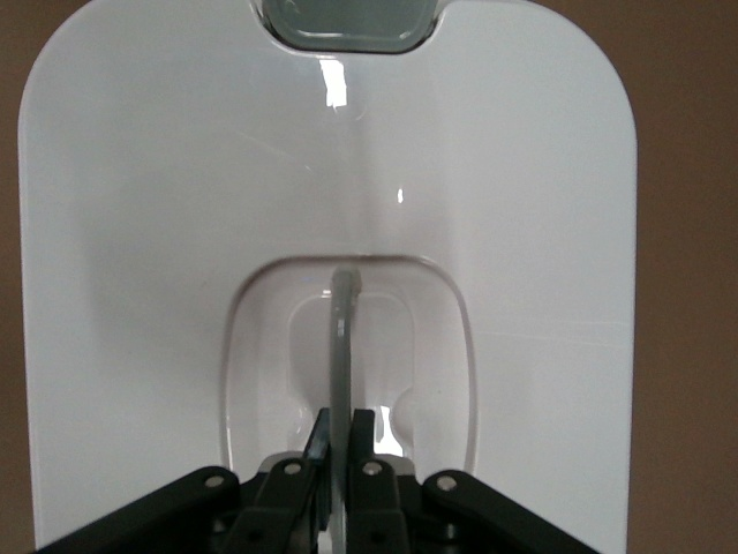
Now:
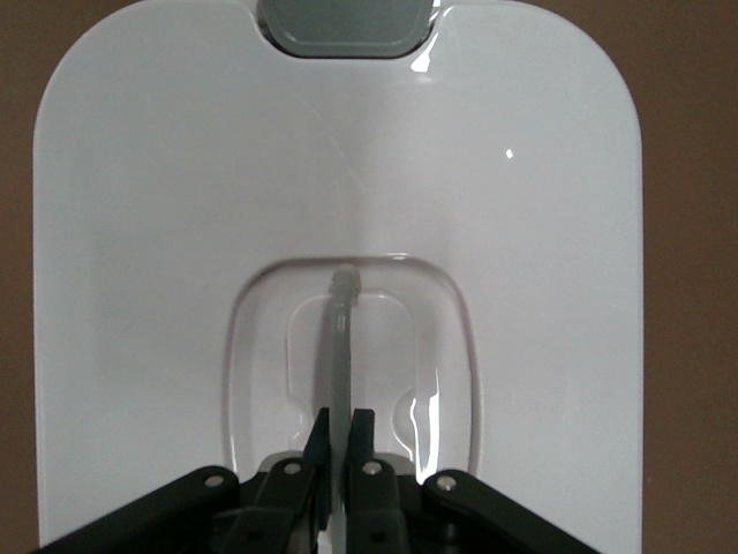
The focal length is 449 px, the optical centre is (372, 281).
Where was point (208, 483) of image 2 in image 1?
on the gripper
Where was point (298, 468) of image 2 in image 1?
on the gripper
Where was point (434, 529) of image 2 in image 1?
on the gripper
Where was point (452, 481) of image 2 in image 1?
on the gripper
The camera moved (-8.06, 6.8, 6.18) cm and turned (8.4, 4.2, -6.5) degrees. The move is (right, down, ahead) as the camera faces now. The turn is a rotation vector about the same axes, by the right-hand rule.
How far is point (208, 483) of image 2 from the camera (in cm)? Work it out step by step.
Match in image 1: it moves with the camera, so can't triangulate
Estimated depth ≈ 11.0 cm
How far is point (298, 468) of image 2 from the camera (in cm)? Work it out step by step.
Match in image 1: it moves with the camera, so can't triangulate
Estimated depth ≈ 11.8 cm
